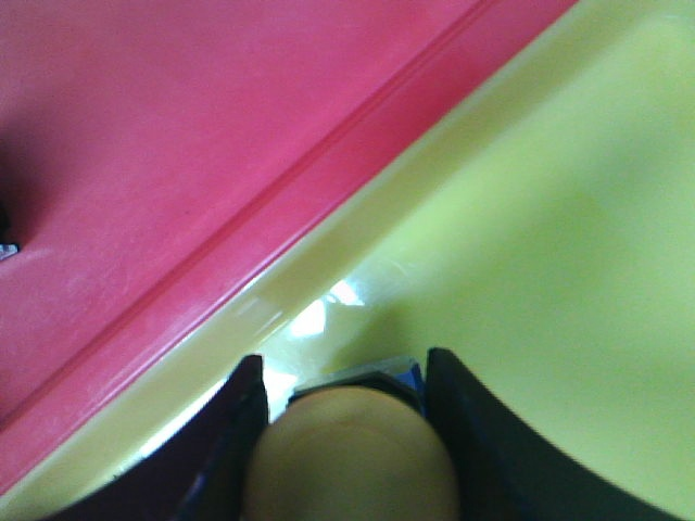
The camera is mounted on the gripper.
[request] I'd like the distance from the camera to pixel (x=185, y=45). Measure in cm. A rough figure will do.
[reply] About 18 centimeters.
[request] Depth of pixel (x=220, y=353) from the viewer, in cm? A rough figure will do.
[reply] Pixel (x=220, y=353) sits about 17 centimeters away.
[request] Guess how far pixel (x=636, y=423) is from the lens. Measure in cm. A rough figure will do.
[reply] 16 centimeters.
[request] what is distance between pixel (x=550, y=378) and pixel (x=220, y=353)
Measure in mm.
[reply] Looks like 102 millimeters.
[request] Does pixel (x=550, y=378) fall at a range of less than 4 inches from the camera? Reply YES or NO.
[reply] NO.
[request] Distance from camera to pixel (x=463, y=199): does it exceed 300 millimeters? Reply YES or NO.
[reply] NO.
